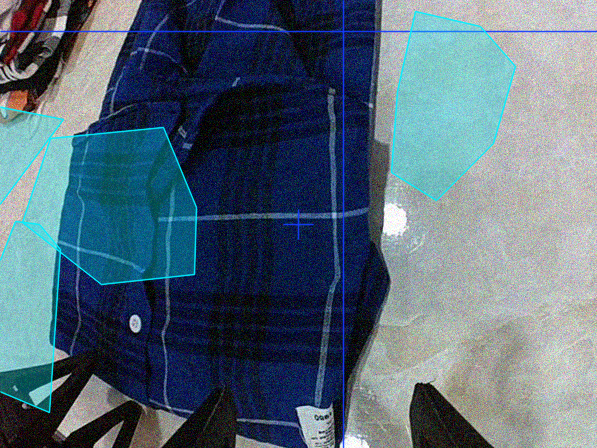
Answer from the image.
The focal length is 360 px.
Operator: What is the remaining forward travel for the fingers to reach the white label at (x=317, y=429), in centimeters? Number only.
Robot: 4.6
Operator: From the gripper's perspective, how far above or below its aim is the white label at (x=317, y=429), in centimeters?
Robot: down: 8.5
